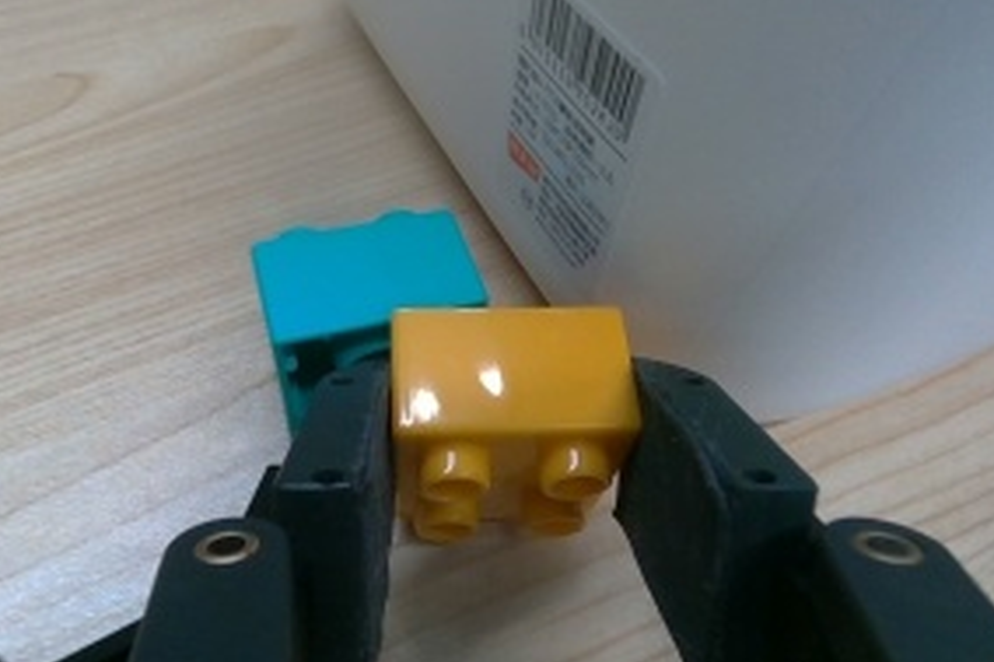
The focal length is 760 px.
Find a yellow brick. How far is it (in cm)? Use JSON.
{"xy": [516, 397], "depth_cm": 8.6}
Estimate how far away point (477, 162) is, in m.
0.14
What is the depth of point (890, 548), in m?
0.07
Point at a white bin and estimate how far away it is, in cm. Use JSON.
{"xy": [831, 134], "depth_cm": 7.6}
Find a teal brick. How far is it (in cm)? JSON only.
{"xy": [369, 285], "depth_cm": 11.0}
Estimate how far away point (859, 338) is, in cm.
10.2
